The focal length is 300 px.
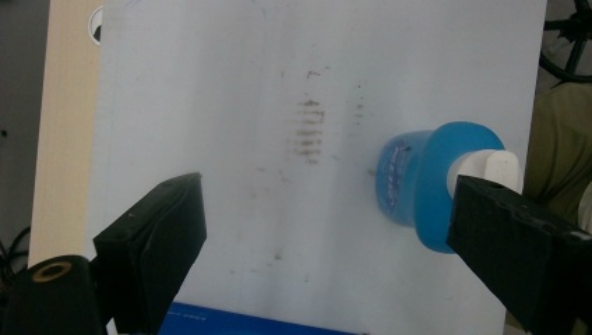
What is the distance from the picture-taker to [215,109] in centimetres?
35.6

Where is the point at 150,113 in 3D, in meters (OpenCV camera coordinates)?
(-0.177, -0.065, 0.364)

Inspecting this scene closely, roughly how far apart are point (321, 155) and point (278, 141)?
0.171 ft

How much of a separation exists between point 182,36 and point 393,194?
300mm

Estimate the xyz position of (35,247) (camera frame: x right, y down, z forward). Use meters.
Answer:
(-0.349, 0.107, 0.402)

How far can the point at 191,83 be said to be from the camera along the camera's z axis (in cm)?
35.8

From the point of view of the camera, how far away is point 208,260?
1.179ft

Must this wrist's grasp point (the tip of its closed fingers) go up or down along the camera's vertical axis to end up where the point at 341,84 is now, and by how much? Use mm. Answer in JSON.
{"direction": "up", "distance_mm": 102}

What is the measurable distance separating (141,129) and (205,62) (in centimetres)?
11.2

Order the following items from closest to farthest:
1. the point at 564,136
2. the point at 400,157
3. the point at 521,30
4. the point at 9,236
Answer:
the point at 400,157 < the point at 521,30 < the point at 564,136 < the point at 9,236

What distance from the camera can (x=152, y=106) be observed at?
363 millimetres

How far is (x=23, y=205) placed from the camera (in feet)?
3.71

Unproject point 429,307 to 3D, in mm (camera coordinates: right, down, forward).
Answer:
(149, 157, 337)

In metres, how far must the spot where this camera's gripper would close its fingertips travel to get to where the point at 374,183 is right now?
0.24

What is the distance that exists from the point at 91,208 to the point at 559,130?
0.63m

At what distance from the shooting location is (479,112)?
0.33 metres

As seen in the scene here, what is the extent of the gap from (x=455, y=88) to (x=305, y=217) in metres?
0.22

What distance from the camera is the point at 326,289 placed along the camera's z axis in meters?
0.35

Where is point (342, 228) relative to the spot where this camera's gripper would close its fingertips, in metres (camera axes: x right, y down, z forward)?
(0.043, 0.061, 0.231)

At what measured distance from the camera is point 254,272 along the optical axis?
354 millimetres

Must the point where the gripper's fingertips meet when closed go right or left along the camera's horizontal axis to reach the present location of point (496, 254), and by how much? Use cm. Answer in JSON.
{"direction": "right", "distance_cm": 4.2}

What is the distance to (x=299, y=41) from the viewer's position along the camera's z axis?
346 mm

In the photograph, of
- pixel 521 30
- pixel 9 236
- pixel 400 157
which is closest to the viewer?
pixel 400 157

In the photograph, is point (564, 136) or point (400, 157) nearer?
point (400, 157)

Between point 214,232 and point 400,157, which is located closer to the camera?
point 400,157

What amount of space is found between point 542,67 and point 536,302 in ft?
3.39
